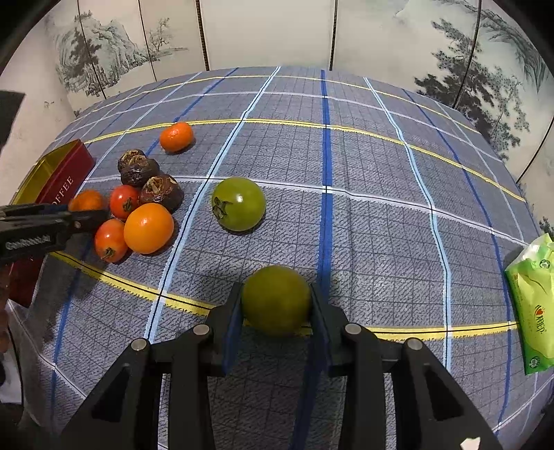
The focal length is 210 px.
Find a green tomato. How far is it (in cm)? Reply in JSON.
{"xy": [276, 299], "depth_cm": 9.4}
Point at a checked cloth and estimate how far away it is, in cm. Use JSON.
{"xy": [381, 172], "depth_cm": 18.4}
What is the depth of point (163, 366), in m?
0.061
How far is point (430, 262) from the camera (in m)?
0.132
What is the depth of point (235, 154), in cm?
19.9
